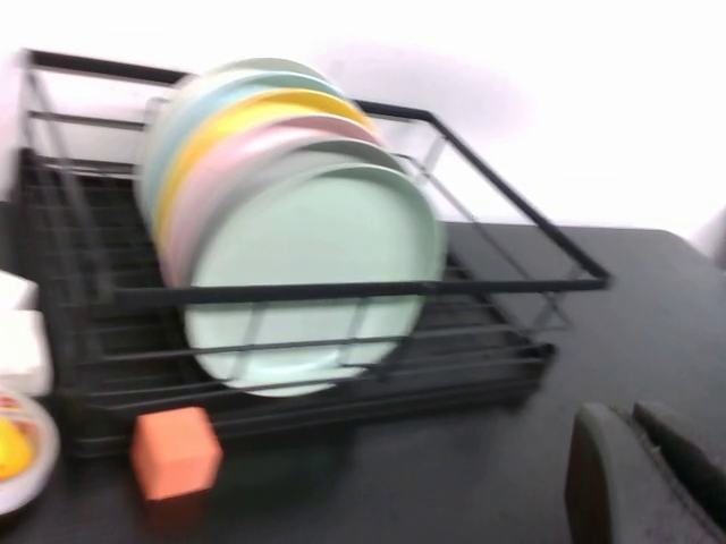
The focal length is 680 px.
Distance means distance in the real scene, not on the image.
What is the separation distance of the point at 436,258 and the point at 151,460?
0.244 meters

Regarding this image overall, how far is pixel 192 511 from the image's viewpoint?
0.423m

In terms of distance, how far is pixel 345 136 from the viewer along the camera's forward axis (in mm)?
483

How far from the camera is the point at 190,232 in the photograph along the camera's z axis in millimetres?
444

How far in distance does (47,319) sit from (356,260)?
0.220 metres

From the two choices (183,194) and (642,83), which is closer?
(183,194)

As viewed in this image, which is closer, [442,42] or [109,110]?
[109,110]

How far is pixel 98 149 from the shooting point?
638 mm

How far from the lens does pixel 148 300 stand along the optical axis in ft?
1.215

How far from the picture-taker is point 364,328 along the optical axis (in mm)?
516

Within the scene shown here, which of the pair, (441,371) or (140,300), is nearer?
(140,300)

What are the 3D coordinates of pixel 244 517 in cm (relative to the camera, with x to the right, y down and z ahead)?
(-7.2, 14.9, 43.2)

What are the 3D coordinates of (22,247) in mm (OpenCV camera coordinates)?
(-264, -26, 541)

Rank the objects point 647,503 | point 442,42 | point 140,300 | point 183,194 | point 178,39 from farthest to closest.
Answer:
point 442,42 → point 178,39 → point 183,194 → point 140,300 → point 647,503

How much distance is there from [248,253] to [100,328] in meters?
0.129

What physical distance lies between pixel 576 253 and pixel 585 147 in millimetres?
369

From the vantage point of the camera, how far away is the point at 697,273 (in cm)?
105.8

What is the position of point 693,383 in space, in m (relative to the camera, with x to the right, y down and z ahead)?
(0.378, 0.116, 0.780)

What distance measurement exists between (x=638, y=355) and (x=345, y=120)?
0.490m

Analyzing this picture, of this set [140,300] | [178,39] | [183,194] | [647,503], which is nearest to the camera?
[647,503]

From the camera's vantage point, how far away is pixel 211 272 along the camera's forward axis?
0.446m

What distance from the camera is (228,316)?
449 millimetres

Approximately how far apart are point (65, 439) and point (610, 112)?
775 millimetres
